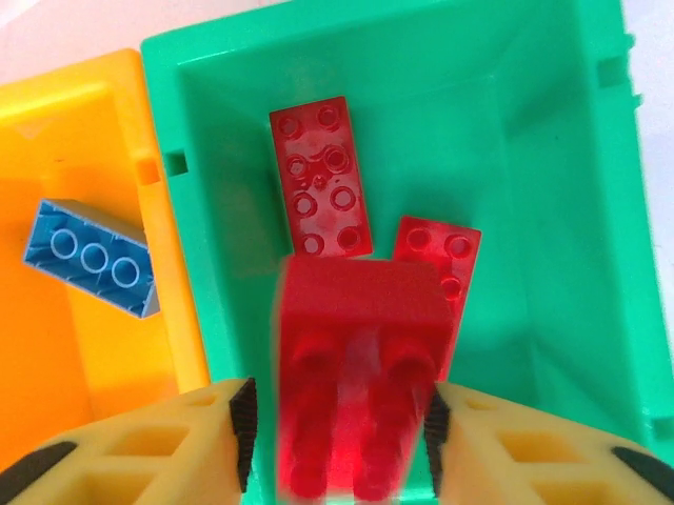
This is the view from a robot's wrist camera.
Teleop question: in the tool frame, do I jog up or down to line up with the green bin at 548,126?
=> In the end effector's frame, pointing straight at the green bin at 548,126 requires the gripper to move up.
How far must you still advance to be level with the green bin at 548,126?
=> Close to 6.3 centimetres.
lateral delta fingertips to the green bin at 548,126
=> Roughly 6.4 centimetres right for the green bin at 548,126.
